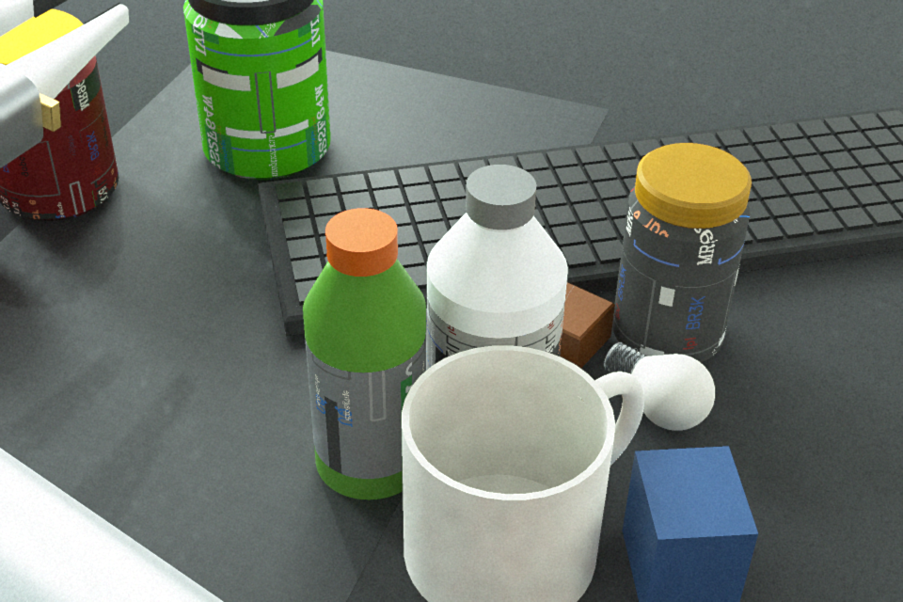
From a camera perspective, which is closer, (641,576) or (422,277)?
(641,576)

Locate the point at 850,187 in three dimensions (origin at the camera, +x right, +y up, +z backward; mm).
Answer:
(244, 69, -766)

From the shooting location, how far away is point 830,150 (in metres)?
0.794

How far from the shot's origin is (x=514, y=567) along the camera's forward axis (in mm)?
511

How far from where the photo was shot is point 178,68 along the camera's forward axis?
2.928 ft

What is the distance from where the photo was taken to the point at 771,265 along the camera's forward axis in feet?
2.381

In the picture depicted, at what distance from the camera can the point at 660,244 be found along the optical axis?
24.01 inches

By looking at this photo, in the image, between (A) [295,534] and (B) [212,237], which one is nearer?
(A) [295,534]

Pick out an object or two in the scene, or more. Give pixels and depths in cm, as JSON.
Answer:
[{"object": "mug", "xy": [509, 448], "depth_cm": 58.9}, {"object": "bulb", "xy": [667, 386], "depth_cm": 60.7}]

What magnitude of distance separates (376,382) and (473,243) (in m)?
0.074

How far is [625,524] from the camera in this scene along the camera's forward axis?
575 mm

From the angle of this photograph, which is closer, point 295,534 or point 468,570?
point 468,570

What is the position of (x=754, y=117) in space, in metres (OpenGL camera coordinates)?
(0.207, 0.126, -0.854)

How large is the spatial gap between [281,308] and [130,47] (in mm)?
330

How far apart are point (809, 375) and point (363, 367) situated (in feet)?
0.853

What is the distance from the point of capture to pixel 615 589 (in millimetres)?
556

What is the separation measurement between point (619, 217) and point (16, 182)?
354 mm

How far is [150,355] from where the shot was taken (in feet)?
2.187
